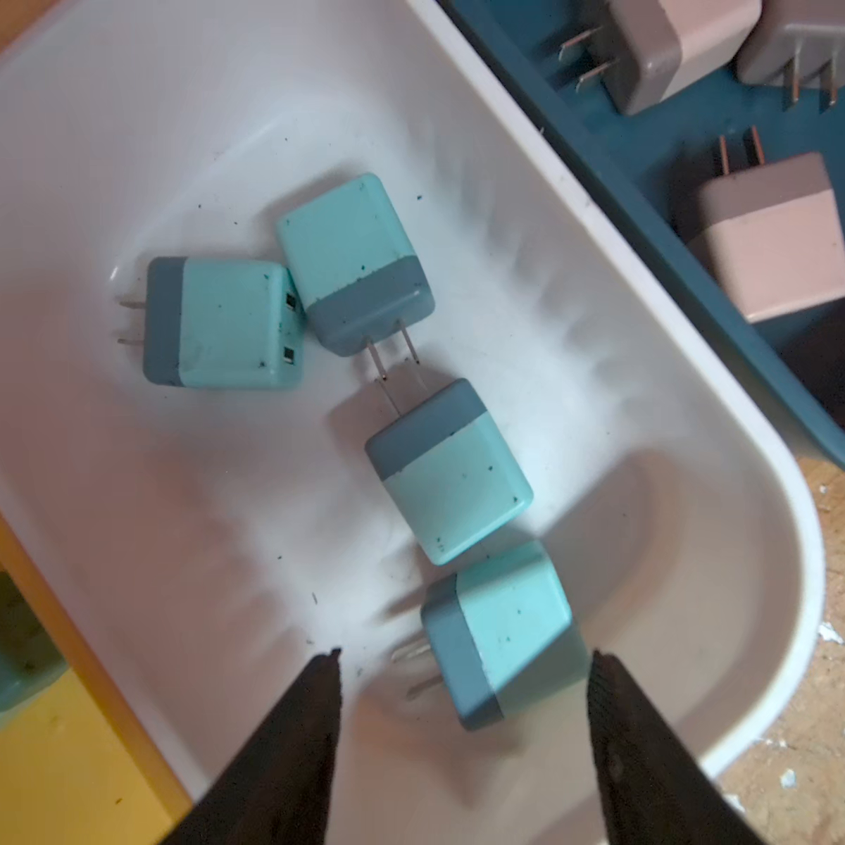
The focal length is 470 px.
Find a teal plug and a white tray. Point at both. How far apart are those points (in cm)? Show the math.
Teal plug: pixel (506, 628), depth ≈ 15.1 cm
White tray: pixel (67, 110), depth ≈ 14.1 cm
Gap across the image ≈ 19.9 cm
Depth gap = 15.1 - 14.1 = 1.0 cm
Distance = √(gap across the image² + depth gap²) = √(19.9² + 1.0²) = 19.9 cm
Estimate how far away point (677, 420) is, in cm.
14.3
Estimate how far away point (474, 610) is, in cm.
15.2
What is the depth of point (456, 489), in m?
0.155
